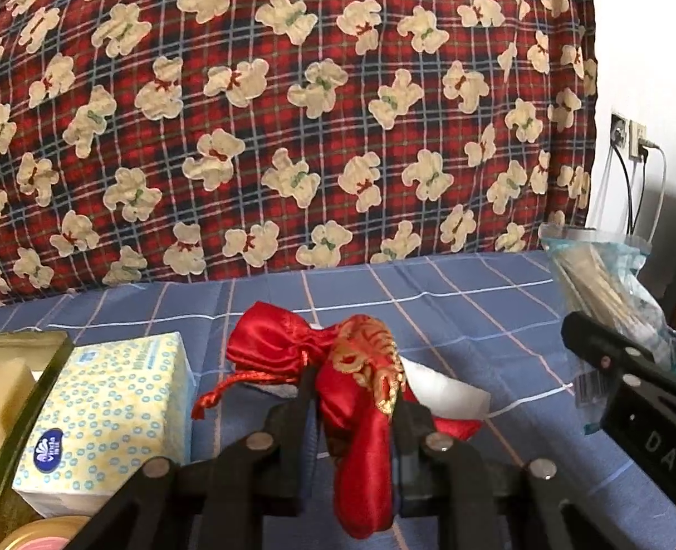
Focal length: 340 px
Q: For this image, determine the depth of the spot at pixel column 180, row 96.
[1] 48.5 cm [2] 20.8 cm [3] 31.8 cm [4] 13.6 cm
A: 3
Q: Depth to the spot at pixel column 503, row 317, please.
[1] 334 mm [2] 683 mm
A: 1
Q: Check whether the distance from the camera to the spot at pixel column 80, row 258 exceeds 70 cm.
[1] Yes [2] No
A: 2
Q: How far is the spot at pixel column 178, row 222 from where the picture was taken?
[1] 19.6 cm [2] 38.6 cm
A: 2
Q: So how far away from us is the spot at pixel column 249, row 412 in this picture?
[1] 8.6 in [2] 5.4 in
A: 1
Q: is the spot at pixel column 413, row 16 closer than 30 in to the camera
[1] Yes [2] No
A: 1
